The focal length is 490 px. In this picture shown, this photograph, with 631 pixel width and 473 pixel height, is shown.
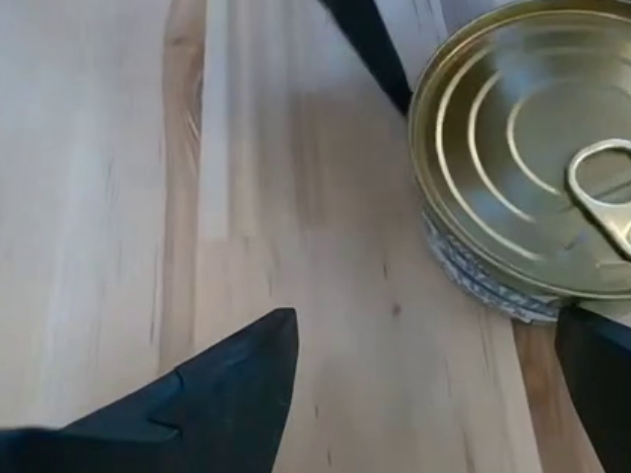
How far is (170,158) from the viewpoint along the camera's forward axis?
0.167 meters

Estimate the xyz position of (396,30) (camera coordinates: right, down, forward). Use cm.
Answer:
(2.9, -7.3, 17.3)

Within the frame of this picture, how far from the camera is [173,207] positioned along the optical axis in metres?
0.160

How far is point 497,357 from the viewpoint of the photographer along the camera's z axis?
124 millimetres

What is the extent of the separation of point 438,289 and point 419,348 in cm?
1.7

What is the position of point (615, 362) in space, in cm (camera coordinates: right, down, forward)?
(5.1, 2.2, 7.7)

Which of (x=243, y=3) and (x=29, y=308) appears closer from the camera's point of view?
(x=29, y=308)

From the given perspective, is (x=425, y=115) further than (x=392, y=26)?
No

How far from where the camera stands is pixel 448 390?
4.84 inches

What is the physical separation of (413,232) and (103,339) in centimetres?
9.3

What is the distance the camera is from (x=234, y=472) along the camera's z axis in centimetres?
7.5

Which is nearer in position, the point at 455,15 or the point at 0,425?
the point at 0,425

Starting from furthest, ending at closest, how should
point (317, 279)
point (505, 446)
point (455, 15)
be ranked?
point (455, 15), point (317, 279), point (505, 446)

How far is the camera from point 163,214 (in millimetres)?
160

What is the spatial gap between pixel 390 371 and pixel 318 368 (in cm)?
1.9

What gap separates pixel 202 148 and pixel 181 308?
5.3cm

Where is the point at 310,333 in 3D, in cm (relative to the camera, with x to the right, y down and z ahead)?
(-0.1, 2.7, 13.6)

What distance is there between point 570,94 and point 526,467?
0.090 meters

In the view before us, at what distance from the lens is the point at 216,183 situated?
0.528ft

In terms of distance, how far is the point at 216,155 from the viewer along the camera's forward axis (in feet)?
0.541

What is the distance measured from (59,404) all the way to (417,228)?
0.359 feet

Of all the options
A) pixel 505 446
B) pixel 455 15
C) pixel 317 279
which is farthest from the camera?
pixel 455 15

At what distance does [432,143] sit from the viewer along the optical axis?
4.43 inches
